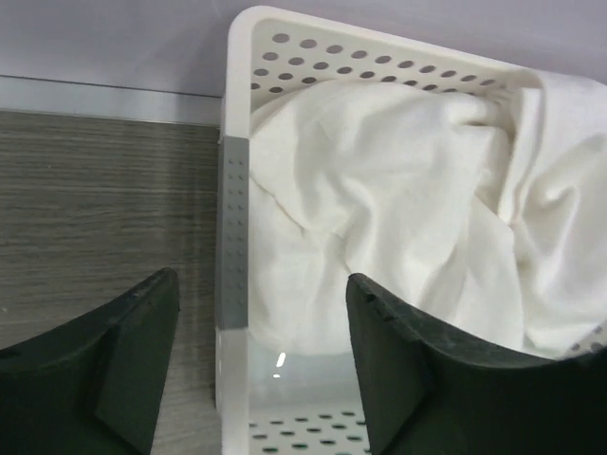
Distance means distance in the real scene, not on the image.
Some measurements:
Question: Kindly provide the distance between pixel (520, 151) and pixel (278, 423). Use a full sentence.
Answer: The actual distance between pixel (520, 151) and pixel (278, 423) is close to 0.203 meters.

Question: Kindly provide the distance between pixel (136, 390) and pixel (57, 243). Use a full sentence.
Answer: The actual distance between pixel (136, 390) and pixel (57, 243) is close to 0.144 meters.

Question: Kindly provide the distance between pixel (11, 389) and pixel (564, 272). Use a full sentence.
Answer: The actual distance between pixel (11, 389) and pixel (564, 272) is close to 0.276 meters.

Question: Could you figure out which of pixel (278, 423) and pixel (136, 390) is farther away? Use a full sentence.
Answer: Between pixel (278, 423) and pixel (136, 390), the object deeper in the scene is pixel (278, 423).

Question: How do pixel (11, 389) and pixel (256, 221) compare, which is closer to the camera? Use a full sentence.
Answer: Between pixel (11, 389) and pixel (256, 221), the one more in the foreground is pixel (11, 389).

Question: Tell me the distance from the viewpoint to pixel (57, 243). Use a full sentence.
Answer: The range from the camera to pixel (57, 243) is 0.207 meters.

Question: Find the depth of pixel (520, 151). Use a full sentence.
Answer: The range from the camera to pixel (520, 151) is 0.237 meters.

Question: Camera distance of pixel (564, 272)? Use a full sentence.
Answer: The distance from the camera to pixel (564, 272) is 0.250 meters.

